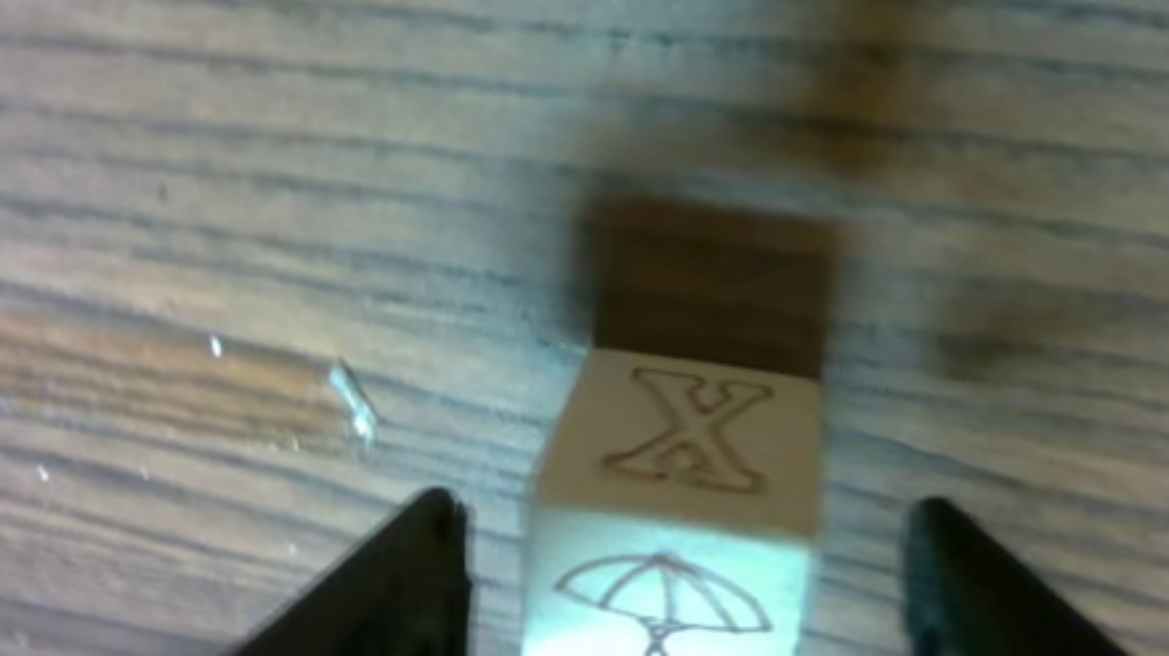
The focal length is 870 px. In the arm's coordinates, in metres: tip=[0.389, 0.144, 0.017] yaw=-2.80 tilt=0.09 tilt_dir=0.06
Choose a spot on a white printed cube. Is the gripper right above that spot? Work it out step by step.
White printed cube: at (676, 500)
Going straight down, the gripper lands at: (705, 538)
Error right in the image ≈ -0.003 m
Error up in the image ≈ 0.009 m
Image right, in the arm's axes = (cos(yaw), sin(yaw)) = (cos(-2.80), sin(-2.80)) = (-0.942, -0.335)
Image up, in the arm's axes = (-sin(yaw), cos(yaw)) = (0.335, -0.942)
Move = error right × image right + error up × image up = -0.003 × (-0.942, -0.335) + 0.009 × (0.335, -0.942) = (0.006, -0.007) m
Goal = tip + move = (0.389, 0.144) + (0.006, -0.007) = (0.395, 0.137) m
Length of the move = √(0.006² + (-0.007)²) = 0.009 m
Lined up (within 0.02 m)? 0.009 < 0.02, so yes
